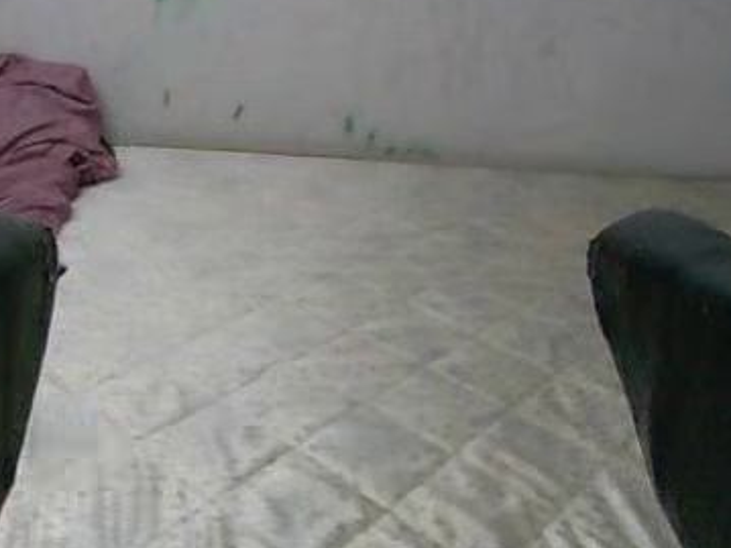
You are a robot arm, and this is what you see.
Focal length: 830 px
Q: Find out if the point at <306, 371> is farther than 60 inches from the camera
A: no
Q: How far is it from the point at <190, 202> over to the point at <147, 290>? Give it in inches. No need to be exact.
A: 10 inches
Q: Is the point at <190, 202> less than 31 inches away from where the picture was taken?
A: no
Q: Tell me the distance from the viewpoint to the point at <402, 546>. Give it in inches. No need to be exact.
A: 25 inches
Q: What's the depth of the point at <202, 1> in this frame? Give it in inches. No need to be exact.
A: 48 inches
